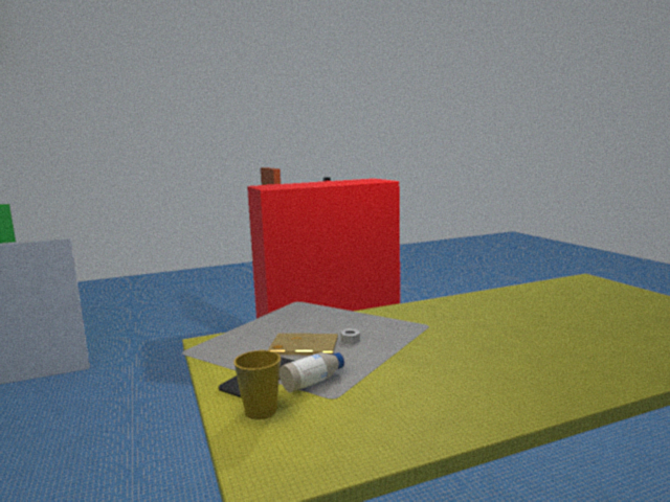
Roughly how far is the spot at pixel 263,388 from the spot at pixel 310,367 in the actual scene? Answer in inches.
5
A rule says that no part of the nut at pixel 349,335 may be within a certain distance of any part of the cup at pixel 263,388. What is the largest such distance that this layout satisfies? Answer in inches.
11
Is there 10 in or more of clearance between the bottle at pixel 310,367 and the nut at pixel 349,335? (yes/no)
no
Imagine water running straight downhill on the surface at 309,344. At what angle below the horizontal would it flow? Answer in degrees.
0
